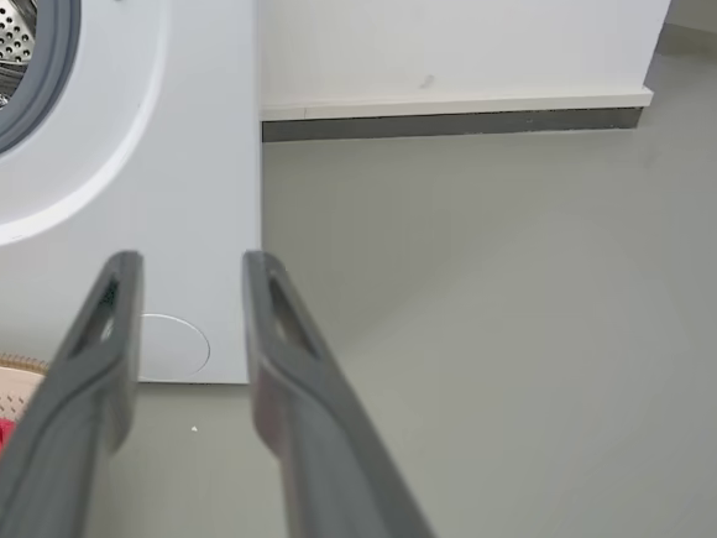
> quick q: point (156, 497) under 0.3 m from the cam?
No.
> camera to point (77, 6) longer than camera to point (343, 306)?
No.
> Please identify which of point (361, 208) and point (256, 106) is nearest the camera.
Going with point (256, 106).
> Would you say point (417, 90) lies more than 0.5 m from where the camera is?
Yes.
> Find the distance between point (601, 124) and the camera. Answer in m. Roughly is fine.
Depth: 1.23 m.
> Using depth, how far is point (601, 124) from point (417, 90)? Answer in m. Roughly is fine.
My estimate is 0.34 m.
